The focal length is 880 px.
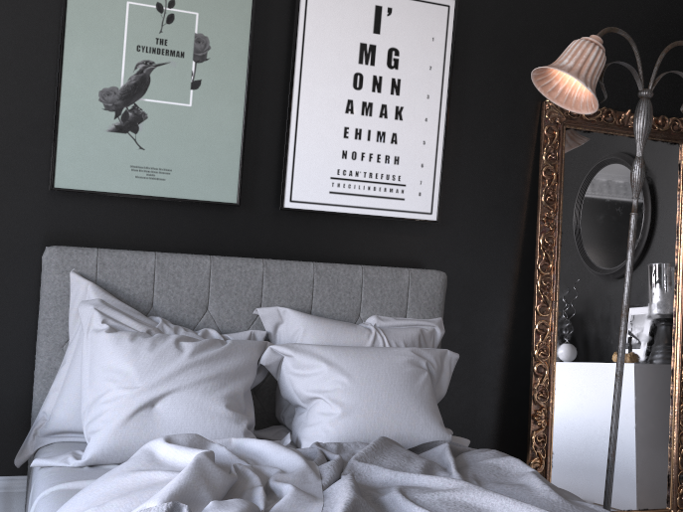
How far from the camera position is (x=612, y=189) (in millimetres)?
4508

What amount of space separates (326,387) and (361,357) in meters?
0.20

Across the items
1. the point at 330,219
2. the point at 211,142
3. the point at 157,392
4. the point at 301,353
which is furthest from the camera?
the point at 330,219

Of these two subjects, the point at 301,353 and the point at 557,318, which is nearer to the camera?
the point at 301,353

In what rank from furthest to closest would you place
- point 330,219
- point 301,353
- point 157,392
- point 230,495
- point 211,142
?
point 330,219 > point 211,142 > point 301,353 > point 157,392 > point 230,495

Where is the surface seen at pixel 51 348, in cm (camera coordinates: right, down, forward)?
(-116, 37, 357)

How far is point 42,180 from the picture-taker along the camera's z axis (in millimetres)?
3668

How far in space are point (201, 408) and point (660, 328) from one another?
261 centimetres

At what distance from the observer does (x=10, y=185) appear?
3.63m

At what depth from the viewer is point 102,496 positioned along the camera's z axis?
7.91 ft

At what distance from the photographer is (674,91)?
4.67 m

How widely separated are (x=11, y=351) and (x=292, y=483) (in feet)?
5.40

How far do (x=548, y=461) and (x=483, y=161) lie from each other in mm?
1513

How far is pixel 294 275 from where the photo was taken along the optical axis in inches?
153

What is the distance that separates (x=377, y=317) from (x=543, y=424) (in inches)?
41.4

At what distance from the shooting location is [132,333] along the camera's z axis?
3.32 metres

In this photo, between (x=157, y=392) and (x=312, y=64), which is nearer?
(x=157, y=392)

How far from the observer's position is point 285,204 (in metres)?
3.96

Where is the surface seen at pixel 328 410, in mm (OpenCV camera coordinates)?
(-48, 584, 3345)

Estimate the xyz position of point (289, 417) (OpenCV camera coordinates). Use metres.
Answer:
(-0.21, 0.67, 3.66)

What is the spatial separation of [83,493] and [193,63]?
1979 mm

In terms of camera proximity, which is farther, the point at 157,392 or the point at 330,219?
the point at 330,219

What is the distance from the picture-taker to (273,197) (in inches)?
157
